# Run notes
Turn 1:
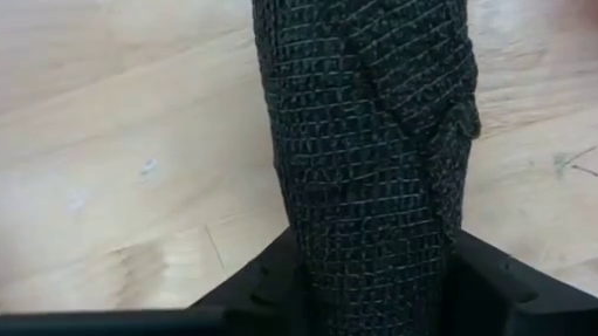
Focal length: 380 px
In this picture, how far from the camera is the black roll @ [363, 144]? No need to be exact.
7 cm
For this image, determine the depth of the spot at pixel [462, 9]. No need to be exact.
6 cm
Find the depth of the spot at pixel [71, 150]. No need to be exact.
12 cm
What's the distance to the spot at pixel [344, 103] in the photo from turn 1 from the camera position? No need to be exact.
6 cm
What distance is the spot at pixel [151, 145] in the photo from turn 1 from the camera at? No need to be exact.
12 cm
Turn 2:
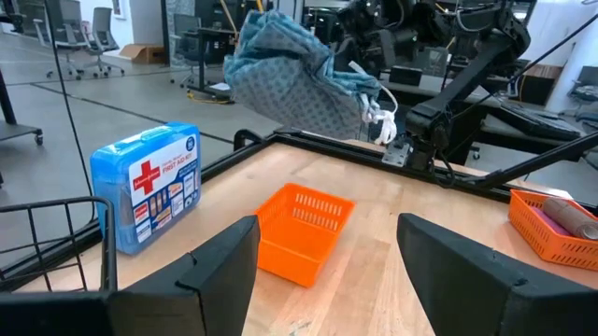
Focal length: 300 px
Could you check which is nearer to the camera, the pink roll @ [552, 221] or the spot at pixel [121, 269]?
the spot at pixel [121, 269]
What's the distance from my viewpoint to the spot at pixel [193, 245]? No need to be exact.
41 cm
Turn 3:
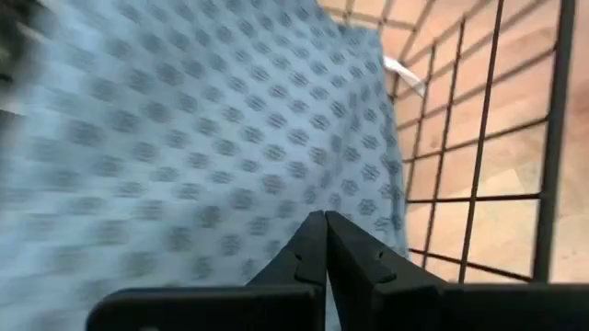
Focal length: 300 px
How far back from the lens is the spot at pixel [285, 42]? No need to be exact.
19 cm
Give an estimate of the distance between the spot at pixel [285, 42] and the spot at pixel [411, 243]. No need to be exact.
16 cm
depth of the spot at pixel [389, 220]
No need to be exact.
18 cm
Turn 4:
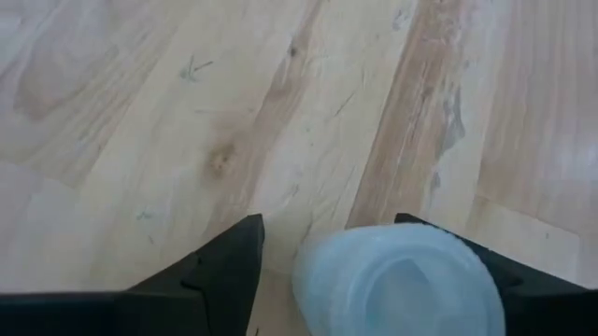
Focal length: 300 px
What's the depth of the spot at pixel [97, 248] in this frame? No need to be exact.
10 cm
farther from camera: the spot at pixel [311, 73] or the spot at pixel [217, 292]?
the spot at pixel [311, 73]
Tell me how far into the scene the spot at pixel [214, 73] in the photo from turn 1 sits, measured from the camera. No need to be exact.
11 cm
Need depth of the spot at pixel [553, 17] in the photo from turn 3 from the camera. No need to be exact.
25 cm
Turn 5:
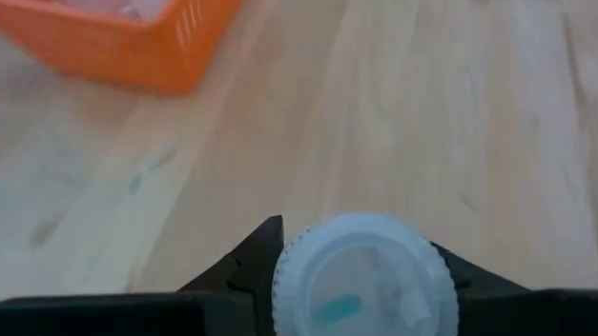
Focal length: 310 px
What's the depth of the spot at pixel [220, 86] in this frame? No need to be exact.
18 cm
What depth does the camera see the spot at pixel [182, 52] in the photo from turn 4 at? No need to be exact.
11 cm
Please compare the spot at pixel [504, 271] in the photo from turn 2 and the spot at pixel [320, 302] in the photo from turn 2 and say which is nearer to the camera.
the spot at pixel [504, 271] in the photo from turn 2
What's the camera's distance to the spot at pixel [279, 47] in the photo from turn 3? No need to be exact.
18 cm
